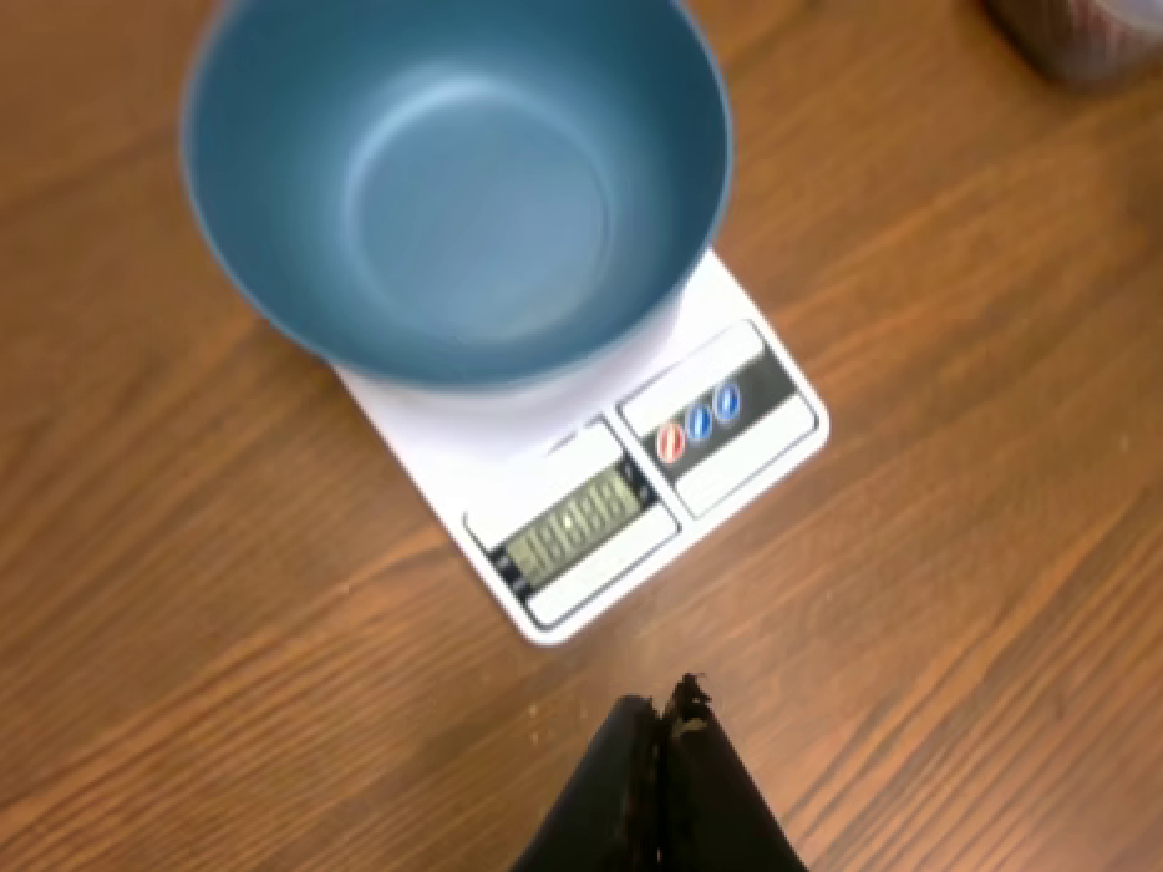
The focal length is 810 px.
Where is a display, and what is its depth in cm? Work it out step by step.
Location: (603, 507)
Edges: (518, 569), (629, 485)
Size in pixels = √((629 − 518)² + (569 − 485)²) = 139 px
Physical size ≈ 5.4 cm
Distance = focal length × physical size / size in pixels = 810 × 5.4 / 139 = 31.5 cm
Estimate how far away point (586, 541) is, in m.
0.315
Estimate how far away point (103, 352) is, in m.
0.322
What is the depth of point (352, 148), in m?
0.298
